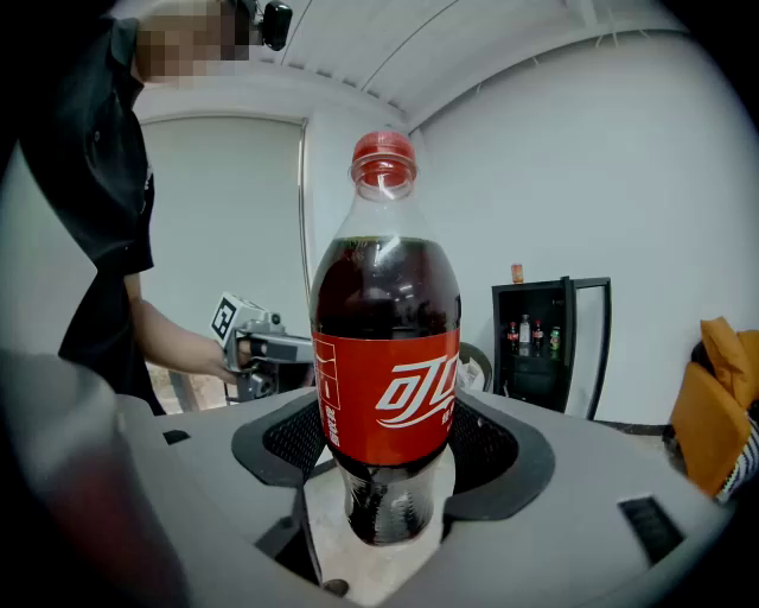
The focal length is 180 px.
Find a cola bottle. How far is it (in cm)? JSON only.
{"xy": [386, 301], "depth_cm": 6.7}
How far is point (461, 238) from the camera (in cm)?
128.5
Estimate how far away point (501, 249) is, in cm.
108.4
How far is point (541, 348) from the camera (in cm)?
78.9
